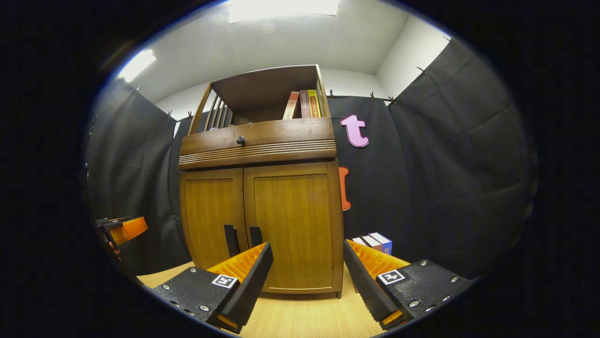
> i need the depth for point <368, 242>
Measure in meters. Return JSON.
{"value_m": 0.480}
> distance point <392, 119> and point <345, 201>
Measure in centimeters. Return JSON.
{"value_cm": 93.7}
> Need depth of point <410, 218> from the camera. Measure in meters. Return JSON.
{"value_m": 0.877}
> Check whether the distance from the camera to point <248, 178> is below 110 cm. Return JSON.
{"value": true}
